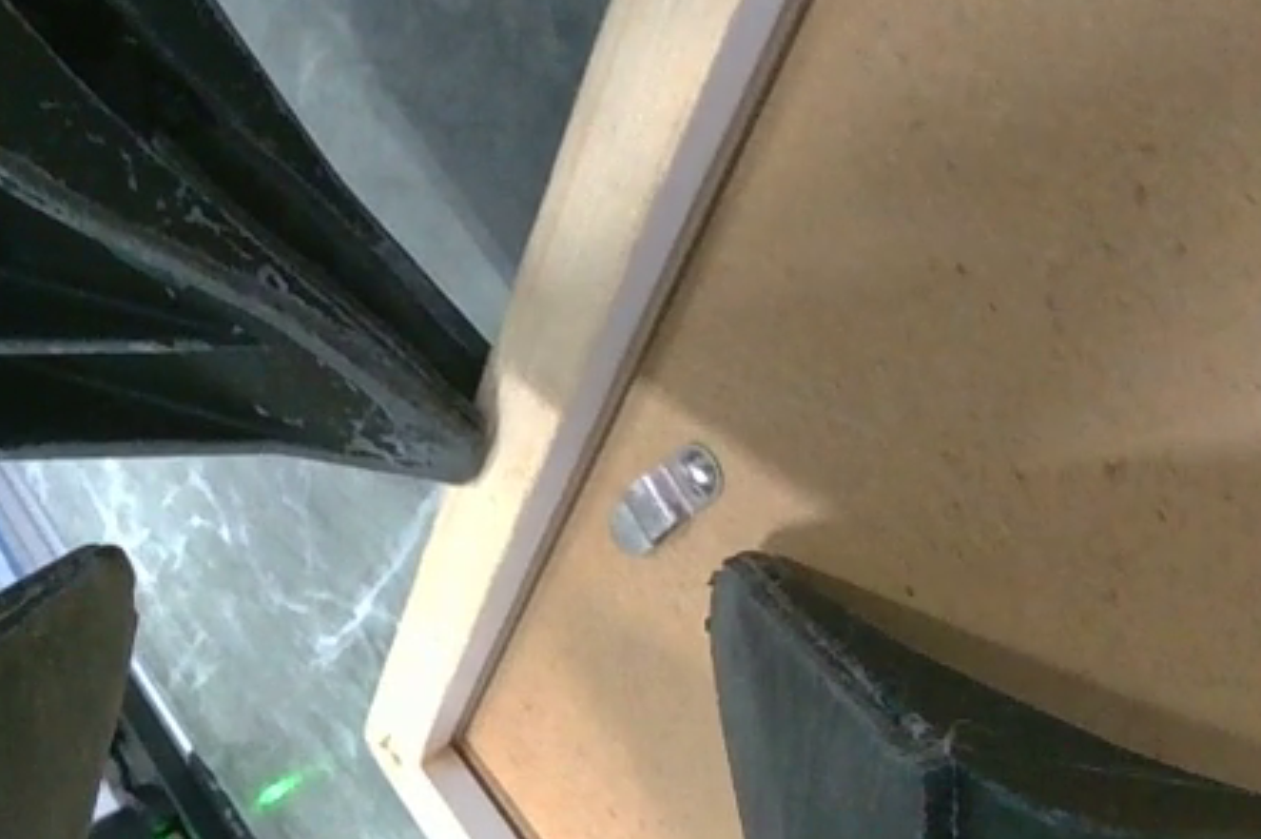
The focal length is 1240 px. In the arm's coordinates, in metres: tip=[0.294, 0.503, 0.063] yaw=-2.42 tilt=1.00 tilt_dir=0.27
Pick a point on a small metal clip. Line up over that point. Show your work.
Small metal clip: pixel (677, 486)
Spot straight below the gripper: (621, 492)
Gap right in the image: about 0.009 m
Gap up in the image: about 0.006 m
Image right, in the arm's axes = (cos(yaw), sin(yaw)) = (cos(-2.42), sin(-2.42)) = (-0.751, -0.661)
Image up, in the arm's axes = (-sin(yaw), cos(yaw)) = (0.661, -0.751)
Move = gap right * image right + gap up * image up = 0.009 * (-0.751, -0.661) + 0.006 * (0.661, -0.751) = (-0.003, -0.010) m
Target = tip + move = (0.294, 0.503) + (-0.003, -0.010) = (0.291, 0.493) m
Length of the move = sqrt((-0.003)^2 + (-0.010)^2) = 0.010 m
Lined up already (within 0.02 m)? 0.010 < 0.02, so yes
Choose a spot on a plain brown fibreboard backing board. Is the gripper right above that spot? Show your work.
Plain brown fibreboard backing board: pixel (1156, 343)
Spot straight below the gripper: (621, 492)
Gap right in the image: about 0.060 m
Gap up in the image: about 0.044 m
Image right, in the arm's axes = (cos(yaw), sin(yaw)) = (cos(-2.42), sin(-2.42)) = (-0.751, -0.661)
Image up, in the arm's axes = (-sin(yaw), cos(yaw)) = (0.661, -0.751)
Move = gap right * image right + gap up * image up = 0.060 * (-0.751, -0.661) + 0.044 * (0.661, -0.751) = (-0.016, -0.073) m
Target = tip + move = (0.294, 0.503) + (-0.016, -0.073) = (0.278, 0.430) m
Length of the move = sqrt((-0.016)^2 + (-0.073)^2) = 0.075 m
Lined up (within 0.02 m)? 0.075 >= 0.02, so no
